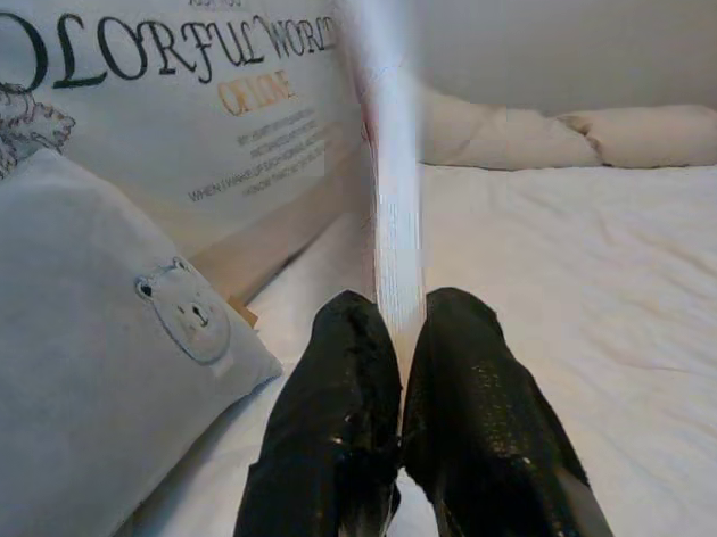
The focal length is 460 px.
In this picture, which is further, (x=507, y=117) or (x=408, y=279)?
(x=507, y=117)

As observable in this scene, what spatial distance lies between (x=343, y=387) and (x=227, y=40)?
626 mm

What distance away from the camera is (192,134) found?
517 millimetres

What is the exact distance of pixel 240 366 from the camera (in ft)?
1.241

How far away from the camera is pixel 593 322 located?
48.8 cm

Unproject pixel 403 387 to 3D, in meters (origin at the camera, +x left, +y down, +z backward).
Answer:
(-0.008, 0.020, -0.079)

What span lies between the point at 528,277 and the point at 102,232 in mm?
470

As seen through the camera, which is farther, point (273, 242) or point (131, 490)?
point (273, 242)

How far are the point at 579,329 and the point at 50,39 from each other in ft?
1.850

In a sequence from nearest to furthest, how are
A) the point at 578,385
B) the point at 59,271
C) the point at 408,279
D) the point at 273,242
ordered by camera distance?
the point at 408,279
the point at 59,271
the point at 578,385
the point at 273,242

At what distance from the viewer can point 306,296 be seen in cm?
55.5

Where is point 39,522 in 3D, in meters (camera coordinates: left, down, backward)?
(0.156, 0.124, -0.227)

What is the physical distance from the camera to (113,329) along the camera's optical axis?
28.2 cm

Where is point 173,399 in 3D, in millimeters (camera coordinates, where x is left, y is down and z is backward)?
(123, 87, -307)

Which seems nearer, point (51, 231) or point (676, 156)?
point (51, 231)

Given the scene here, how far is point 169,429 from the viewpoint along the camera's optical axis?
0.302m

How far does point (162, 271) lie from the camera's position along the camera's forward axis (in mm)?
330

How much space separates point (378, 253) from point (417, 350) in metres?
0.024

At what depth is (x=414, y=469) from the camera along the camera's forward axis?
0.072 meters

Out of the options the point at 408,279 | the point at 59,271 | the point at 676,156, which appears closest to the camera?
the point at 408,279

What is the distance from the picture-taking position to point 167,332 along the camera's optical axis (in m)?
0.313

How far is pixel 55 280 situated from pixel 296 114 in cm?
50.1
